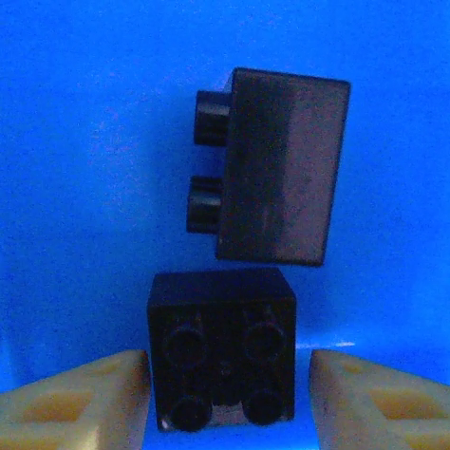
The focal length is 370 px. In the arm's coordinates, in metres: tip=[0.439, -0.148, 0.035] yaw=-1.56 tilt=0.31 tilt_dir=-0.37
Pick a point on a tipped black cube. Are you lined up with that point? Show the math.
Tipped black cube: pixel (274, 166)
Going straight down, the gripper lands at: (229, 370)
Gap right in the image ≈ 0.006 m
Gap up in the image ≈ 0.050 m
Image right, in the arm's axes = (cos(yaw), sin(yaw)) = (cos(-1.56), sin(-1.56)) = (0.011, -1.000)
Image up, in the arm's axes = (-sin(yaw), cos(yaw)) = (1.000, 0.011)
Move = gap right × image right + gap up × image up = 0.006 × (0.011, -1.000) + 0.050 × (1.000, 0.011) = (0.050, -0.005) m
New position = tip + move = (0.439, -0.148) + (0.050, -0.005) = (0.489, -0.153) m
Distance to move = √(0.050² + (-0.005)²) = 0.050 m
Lined up (within 0.02 m)? 0.050 ≥ 0.02, so no
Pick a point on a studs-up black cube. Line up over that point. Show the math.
Studs-up black cube: pixel (222, 346)
Going straight down, the gripper lands at: (229, 370)
Gap right in the image ≈ -0.003 m
Gap up in the image ≈ 0.012 m
Image right, in the arm's axes = (cos(yaw), sin(yaw)) = (cos(-1.56), sin(-1.56)) = (0.011, -1.000)
Image up, in the arm's axes = (-sin(yaw), cos(yaw)) = (1.000, 0.011)
Move = gap right × image right + gap up × image up = -0.003 × (0.011, -1.000) + 0.012 × (1.000, 0.011) = (0.012, 0.003) m
New position = tip + move = (0.439, -0.148) + (0.012, 0.003) = (0.451, -0.145) m
Distance to move = √(0.012² + 0.003²) = 0.012 m
Lined up before the move (within 0.02 m)? 0.012 < 0.02, so yes
